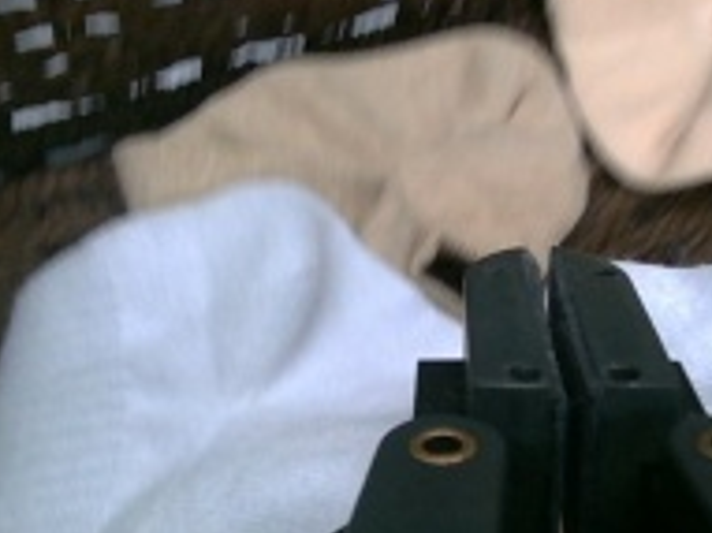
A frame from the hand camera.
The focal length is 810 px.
<question>distance from camera to the point at x=184, y=24?</question>
<answer>Estimated at 0.183 m.</answer>
<question>Point to a beige sock.</question>
<answer>x=411, y=139</answer>
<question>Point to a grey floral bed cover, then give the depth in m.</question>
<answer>I'd need a view that shows the grey floral bed cover, and this one doesn't.</answer>
